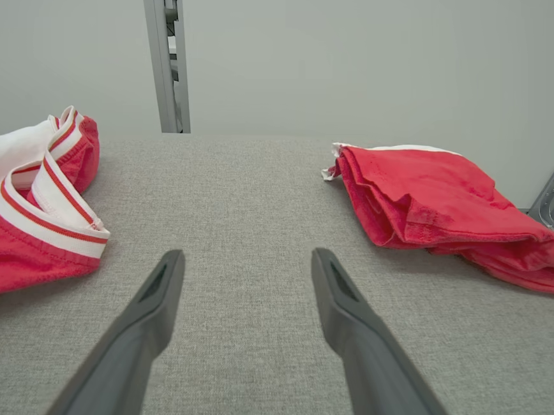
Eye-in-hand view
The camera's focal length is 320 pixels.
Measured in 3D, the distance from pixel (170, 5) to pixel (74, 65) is 6.9 in.
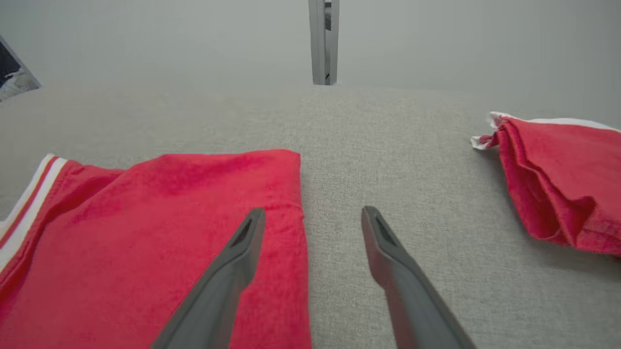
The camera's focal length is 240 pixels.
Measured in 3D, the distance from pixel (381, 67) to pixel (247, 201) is 16.2 in.
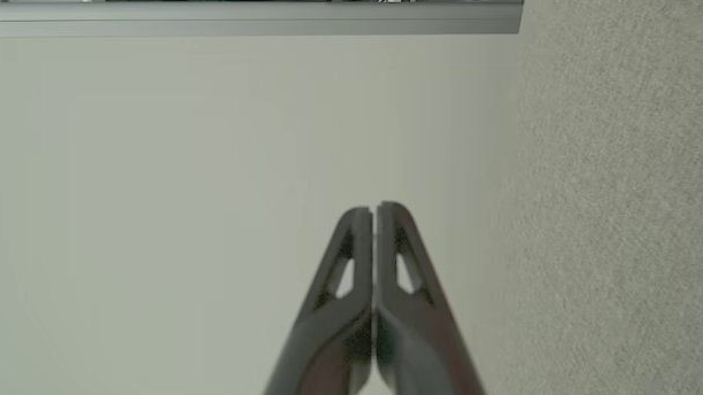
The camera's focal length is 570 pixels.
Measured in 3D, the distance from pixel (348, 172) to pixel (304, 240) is 3.2 in.
